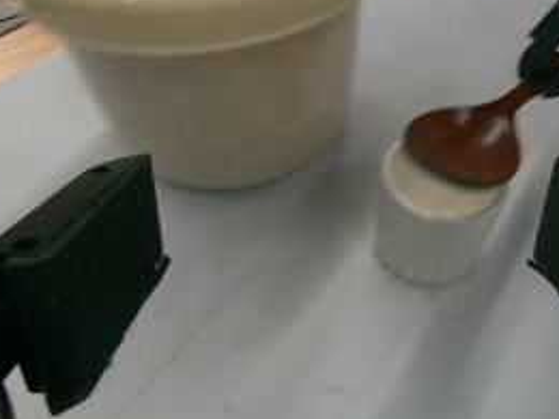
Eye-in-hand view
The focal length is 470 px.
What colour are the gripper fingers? The gripper fingers are black.
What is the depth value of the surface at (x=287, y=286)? 277 millimeters.
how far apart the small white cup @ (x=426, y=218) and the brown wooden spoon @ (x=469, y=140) 46 millimeters.
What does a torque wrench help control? How tightly a bolt is turned
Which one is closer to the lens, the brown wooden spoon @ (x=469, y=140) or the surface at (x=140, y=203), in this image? The surface at (x=140, y=203).
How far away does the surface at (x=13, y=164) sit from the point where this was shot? 355 millimeters.
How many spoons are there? There is one spoon.
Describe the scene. A brown spoon rests over a small white cup on a pale surface. A larger cream-coloured container stands behind it to the left. Dark gripper fingers show at both sides of the view.
